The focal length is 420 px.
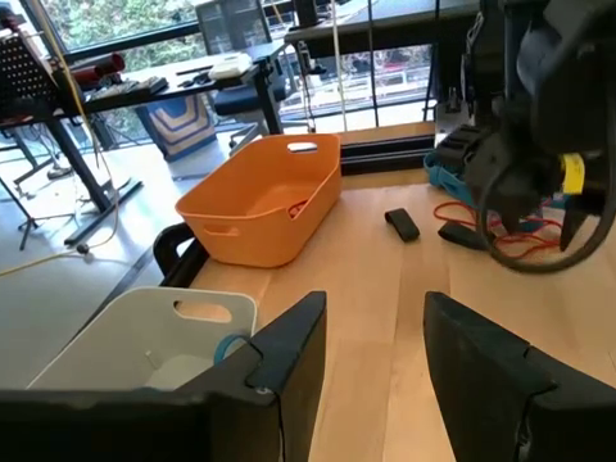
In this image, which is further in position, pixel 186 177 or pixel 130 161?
pixel 130 161

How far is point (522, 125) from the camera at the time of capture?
0.879 feet

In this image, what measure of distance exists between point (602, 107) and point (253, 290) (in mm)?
342

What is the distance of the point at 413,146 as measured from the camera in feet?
1.977

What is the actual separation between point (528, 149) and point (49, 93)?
2.253 metres

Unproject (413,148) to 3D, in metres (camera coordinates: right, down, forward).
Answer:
(0.156, -0.122, 0.603)

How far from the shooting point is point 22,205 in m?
3.108

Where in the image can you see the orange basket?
[263,203]

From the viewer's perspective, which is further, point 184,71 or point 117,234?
point 117,234

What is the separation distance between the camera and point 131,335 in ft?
1.180

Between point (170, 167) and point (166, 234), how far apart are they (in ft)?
10.042

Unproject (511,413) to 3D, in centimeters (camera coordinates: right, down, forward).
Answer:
(3.1, 2.8, 6.1)

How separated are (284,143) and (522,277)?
1.191 ft

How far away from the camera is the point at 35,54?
189.3cm

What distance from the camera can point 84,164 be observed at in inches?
108.40

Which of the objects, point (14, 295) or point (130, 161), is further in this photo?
point (130, 161)

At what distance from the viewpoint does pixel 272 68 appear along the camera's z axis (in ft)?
6.883

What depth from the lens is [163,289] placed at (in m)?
0.348
